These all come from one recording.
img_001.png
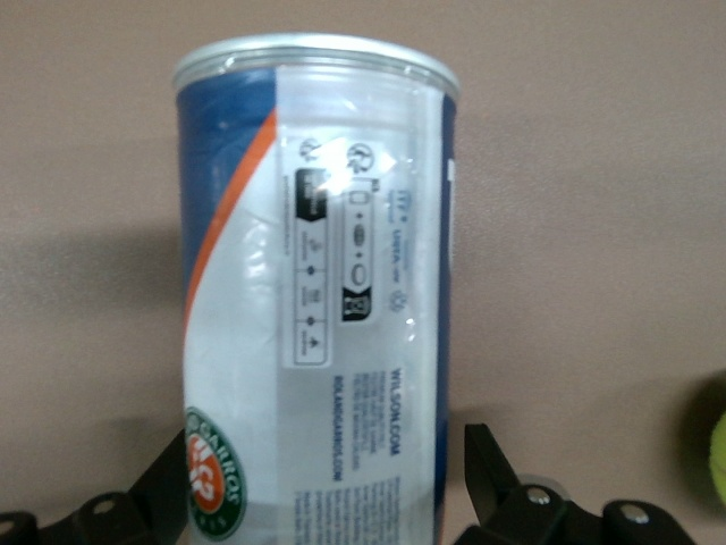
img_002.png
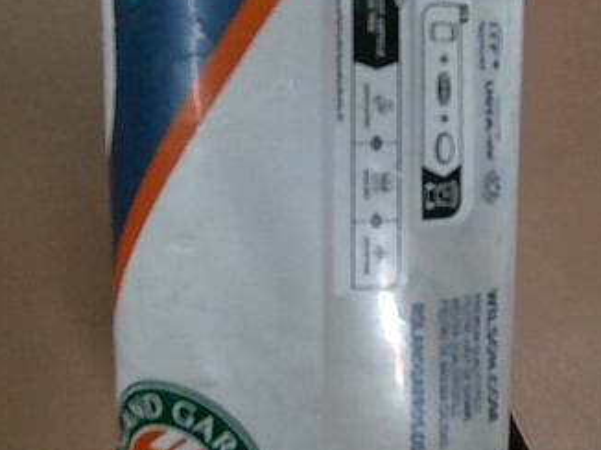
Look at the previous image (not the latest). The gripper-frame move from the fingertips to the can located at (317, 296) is 0 mm left, 63 mm up and 62 mm back.
